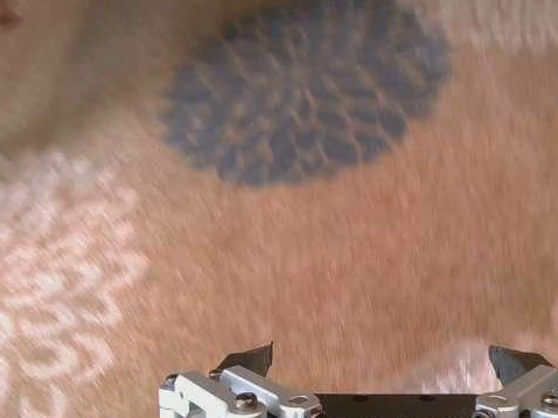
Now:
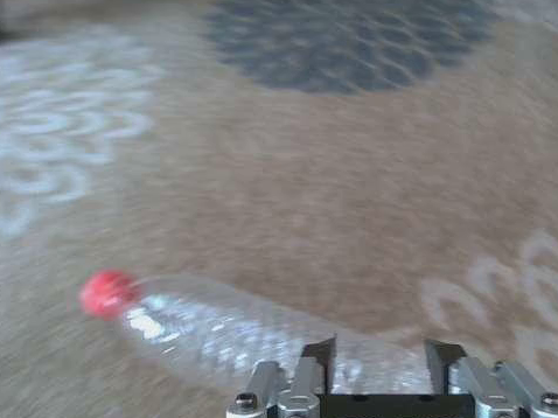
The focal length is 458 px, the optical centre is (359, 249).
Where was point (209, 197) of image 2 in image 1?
[237, 335]
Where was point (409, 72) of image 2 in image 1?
[385, 136]
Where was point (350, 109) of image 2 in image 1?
[341, 193]
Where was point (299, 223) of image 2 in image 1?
[335, 342]
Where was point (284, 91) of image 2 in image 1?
[268, 189]
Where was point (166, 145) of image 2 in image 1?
[172, 284]
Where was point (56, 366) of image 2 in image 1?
out of view
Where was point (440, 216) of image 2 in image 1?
[467, 298]
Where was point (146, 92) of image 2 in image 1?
[129, 225]
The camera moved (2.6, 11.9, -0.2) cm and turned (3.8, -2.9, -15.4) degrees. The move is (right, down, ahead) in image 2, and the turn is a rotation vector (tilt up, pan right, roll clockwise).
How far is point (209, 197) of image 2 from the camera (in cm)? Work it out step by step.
Match in image 1: (237, 335)
Lens distortion: small
Corrected for the turn = (237, 335) rotated by (-3.8, 2.9, 15.4) degrees = (238, 333)
Shift in y = 333 − 197 = 136 px
Pixels from centre = 333 − 249 = 84 px
Depth = (focal length × move down − pixels from centre × move ahead) ÷ shift = (458 × 11.9 − 84 × (-0.2)) ÷ 136 = (5450.2 − (-16.8)) ÷ 136 = 5467 ÷ 136 = 40.2 cm
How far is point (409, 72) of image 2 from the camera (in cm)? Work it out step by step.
Match in image 1: (385, 136)
Lens distortion: small
Corrected for the turn = (385, 136) rotated by (-3.8, 2.9, 15.4) degrees = (432, 181)
Shift in y = 181 − 72 = 109 px
Pixels from centre = 181 − 249 = -68 px
Depth = (focal length × move down − pixels from centre × move ahead) ÷ shift = (458 × 11.9 − (-68) × (-0.2)) ÷ 109 = (5450.2 − 13.6) ÷ 109 = 5436.6 ÷ 109 = 49.9 cm
